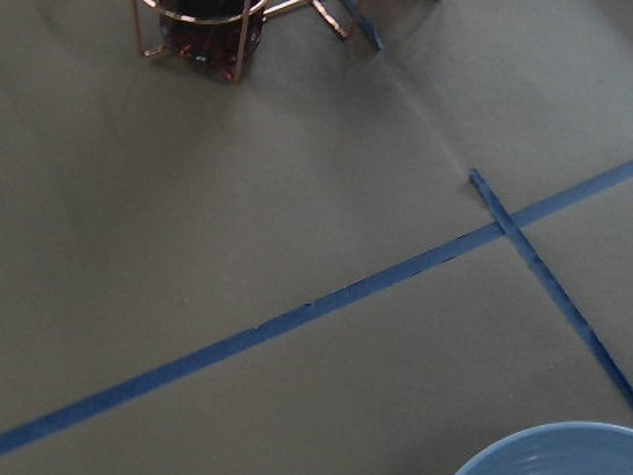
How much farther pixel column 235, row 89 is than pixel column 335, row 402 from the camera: 6.4 cm.
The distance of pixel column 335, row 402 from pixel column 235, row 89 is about 17.9 cm.
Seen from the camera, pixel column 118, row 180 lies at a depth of 31.1 cm.
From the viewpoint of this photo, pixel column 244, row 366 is 28.4 cm away.
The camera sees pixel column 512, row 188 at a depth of 35.9 cm.
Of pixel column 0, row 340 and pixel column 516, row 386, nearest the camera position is pixel column 0, row 340.
